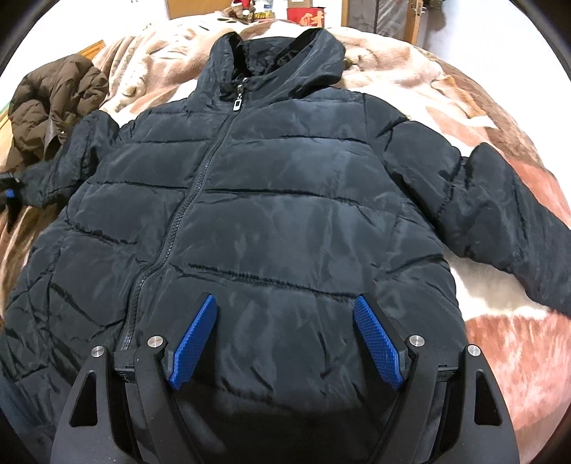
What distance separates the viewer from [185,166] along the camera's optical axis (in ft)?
0.702

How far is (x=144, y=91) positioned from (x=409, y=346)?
0.706 m

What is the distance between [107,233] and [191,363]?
0.592 ft

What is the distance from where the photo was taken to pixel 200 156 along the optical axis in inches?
8.70

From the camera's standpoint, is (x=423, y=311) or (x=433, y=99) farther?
(x=433, y=99)

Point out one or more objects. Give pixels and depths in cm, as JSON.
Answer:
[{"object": "black hooded puffer jacket", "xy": [285, 213], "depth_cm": 16.7}]

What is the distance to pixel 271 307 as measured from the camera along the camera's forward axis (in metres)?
0.127

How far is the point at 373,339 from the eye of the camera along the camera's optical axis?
0.085 meters

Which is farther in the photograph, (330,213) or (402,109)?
(402,109)

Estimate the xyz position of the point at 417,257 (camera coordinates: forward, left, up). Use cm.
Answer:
(14.3, -10.0, -1.4)

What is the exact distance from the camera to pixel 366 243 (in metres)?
0.150

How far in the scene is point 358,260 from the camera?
14.2 cm

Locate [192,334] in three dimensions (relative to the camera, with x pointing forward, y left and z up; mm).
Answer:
(80, 38, -39)

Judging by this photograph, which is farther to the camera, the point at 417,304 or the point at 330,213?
the point at 330,213

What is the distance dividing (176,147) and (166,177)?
0.052 m

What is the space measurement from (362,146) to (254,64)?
33.3 centimetres

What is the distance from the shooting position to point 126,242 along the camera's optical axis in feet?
0.548

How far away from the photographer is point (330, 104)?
22.9 cm
